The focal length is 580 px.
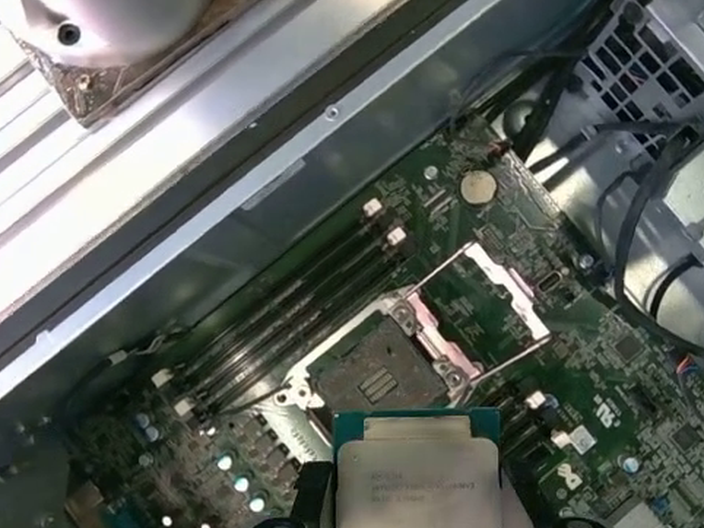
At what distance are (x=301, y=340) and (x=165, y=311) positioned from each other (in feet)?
0.249

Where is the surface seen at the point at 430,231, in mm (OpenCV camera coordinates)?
(45, -19, 328)

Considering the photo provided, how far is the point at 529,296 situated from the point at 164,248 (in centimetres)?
20.0

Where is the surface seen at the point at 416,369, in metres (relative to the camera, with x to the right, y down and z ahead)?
(0.036, 0.058, 0.318)

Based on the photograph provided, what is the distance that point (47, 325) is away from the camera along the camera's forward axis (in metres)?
0.186

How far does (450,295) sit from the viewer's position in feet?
1.064

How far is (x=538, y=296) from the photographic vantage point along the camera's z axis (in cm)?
32.1

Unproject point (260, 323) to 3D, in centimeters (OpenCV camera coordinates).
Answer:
(-5.1, 3.3, 32.9)

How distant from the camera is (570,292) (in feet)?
1.032

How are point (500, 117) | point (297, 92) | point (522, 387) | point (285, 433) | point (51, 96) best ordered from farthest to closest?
point (51, 96)
point (500, 117)
point (285, 433)
point (522, 387)
point (297, 92)

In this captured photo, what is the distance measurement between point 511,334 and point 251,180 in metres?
0.193

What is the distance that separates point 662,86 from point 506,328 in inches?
5.82

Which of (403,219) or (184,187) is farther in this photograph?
(403,219)

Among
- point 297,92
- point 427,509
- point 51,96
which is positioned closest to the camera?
point 427,509

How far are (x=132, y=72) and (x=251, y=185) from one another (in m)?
0.226

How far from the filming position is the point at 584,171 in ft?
1.109

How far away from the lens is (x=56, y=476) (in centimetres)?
27.8

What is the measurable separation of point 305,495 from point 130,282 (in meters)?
0.091

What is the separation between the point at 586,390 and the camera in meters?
0.315

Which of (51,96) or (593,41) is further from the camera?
(51,96)

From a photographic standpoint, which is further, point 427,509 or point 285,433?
point 285,433

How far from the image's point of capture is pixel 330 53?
363mm

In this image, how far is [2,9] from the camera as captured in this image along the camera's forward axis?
1.076ft
